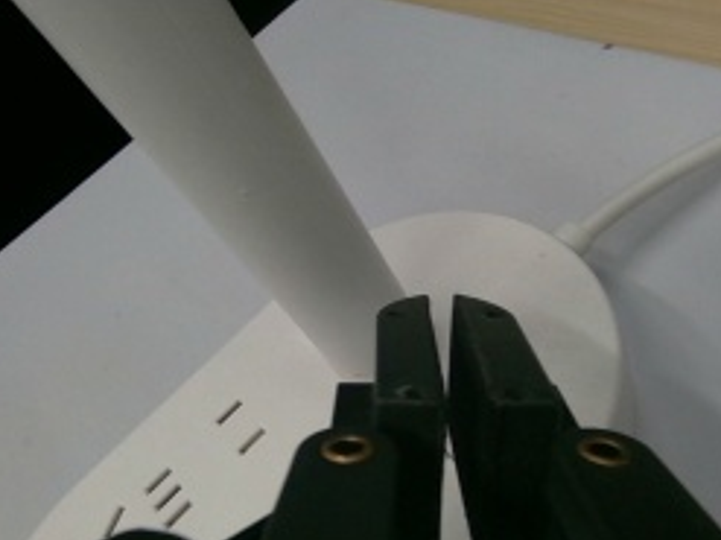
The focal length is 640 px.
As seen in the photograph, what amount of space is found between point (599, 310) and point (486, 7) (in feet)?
0.84

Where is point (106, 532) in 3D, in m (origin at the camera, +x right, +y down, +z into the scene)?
(-0.065, 0.067, 0.161)

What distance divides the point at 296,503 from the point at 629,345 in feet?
0.43

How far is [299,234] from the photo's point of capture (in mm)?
109

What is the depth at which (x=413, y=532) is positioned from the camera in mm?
73

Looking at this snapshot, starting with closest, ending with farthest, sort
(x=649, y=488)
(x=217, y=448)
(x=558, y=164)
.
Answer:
(x=649, y=488) < (x=217, y=448) < (x=558, y=164)

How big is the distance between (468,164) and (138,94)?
16.7 centimetres

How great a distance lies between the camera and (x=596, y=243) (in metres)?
0.19

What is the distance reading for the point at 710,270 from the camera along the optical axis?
169mm

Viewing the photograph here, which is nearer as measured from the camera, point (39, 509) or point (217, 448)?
point (217, 448)

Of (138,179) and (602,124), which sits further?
(138,179)

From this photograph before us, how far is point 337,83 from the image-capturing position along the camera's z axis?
0.31m

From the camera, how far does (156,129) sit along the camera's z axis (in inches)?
3.60

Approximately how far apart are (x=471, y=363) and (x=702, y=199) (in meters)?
0.14

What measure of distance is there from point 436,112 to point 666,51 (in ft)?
0.33

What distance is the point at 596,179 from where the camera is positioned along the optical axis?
207 millimetres

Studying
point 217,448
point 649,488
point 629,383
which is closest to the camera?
point 649,488

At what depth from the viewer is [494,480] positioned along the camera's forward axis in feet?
0.24

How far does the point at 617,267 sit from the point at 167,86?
14.0 centimetres

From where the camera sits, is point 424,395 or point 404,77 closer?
point 424,395

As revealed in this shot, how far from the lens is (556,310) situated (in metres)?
0.15

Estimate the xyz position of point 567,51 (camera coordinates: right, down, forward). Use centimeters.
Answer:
(8.3, -8.7, 25.5)

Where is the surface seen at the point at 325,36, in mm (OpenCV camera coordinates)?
(-19, -126, 351)
